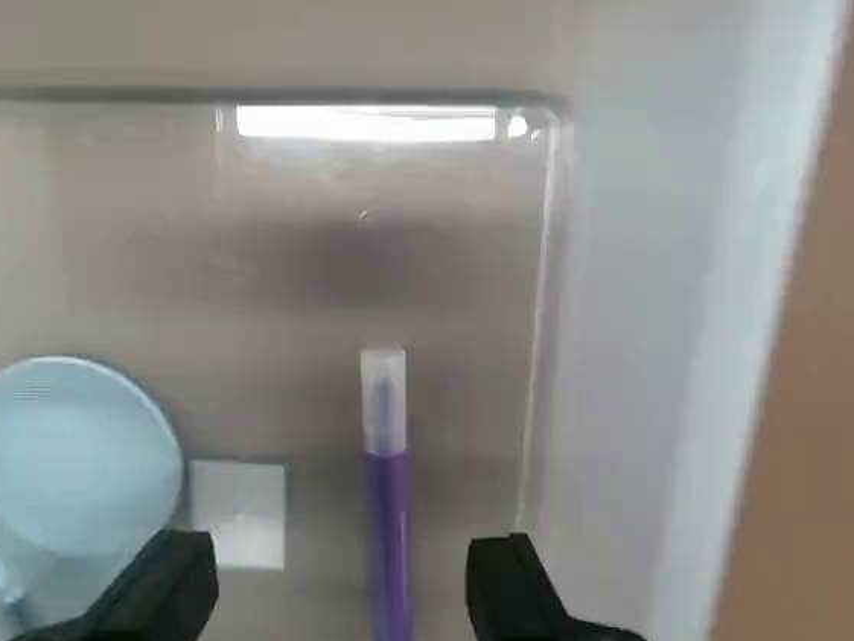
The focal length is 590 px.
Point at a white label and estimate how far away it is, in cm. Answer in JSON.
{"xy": [236, 515], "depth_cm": 22.9}
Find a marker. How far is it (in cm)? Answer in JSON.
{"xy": [387, 504], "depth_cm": 22.5}
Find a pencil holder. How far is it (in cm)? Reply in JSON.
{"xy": [44, 477], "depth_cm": 22.7}
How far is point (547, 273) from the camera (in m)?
0.203
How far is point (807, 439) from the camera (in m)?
0.219
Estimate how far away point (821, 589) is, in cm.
23.7
